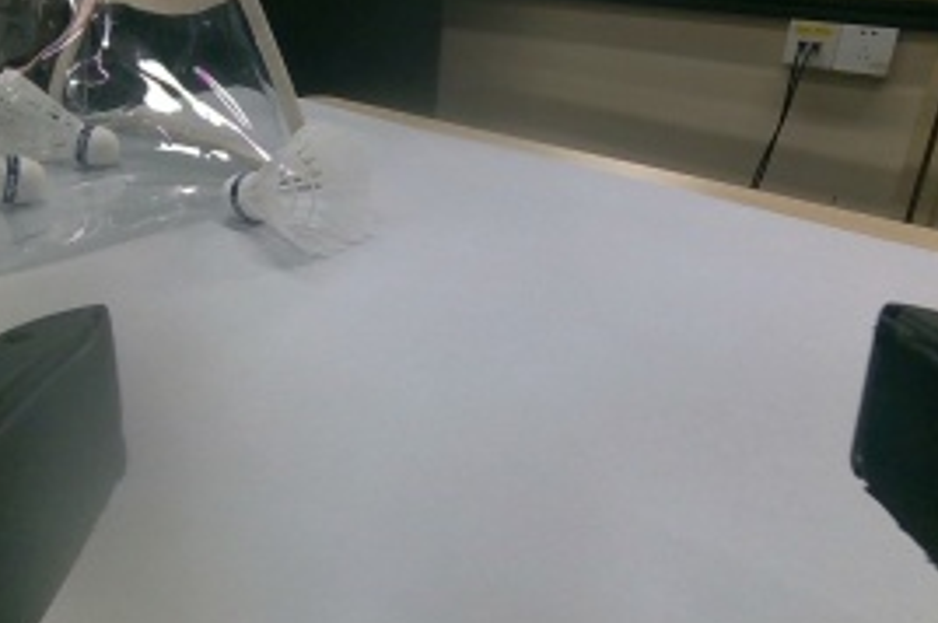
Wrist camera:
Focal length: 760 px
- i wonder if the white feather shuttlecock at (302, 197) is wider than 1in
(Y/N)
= Y.
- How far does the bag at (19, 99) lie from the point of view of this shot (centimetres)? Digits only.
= 37.1
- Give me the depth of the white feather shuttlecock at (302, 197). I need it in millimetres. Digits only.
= 376
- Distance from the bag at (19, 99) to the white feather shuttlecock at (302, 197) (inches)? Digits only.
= 5.8
